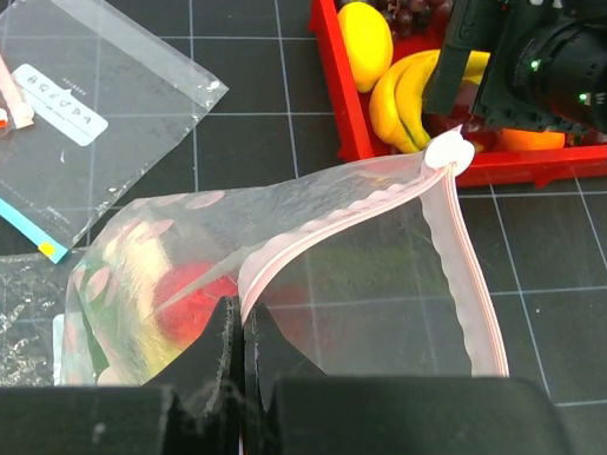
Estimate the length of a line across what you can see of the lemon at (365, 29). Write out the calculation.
Actual size ≈ 8.4 cm
Endpoints: (358, 1), (378, 78)
Size in the image = sqrt((378 - 358)^2 + (78 - 1)^2) = 80 px
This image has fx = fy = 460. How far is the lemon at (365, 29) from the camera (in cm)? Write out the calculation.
Distance = focal length * actual size / size in the image = 460 * 8.4 / 80 = 48.3 cm
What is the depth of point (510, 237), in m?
0.478
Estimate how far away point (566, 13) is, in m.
0.259
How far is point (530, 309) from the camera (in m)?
0.452
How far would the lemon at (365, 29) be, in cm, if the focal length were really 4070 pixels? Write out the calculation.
Distance = focal length * actual size / size in the image = 4070 * 8.4 / 80 = 427.4 cm
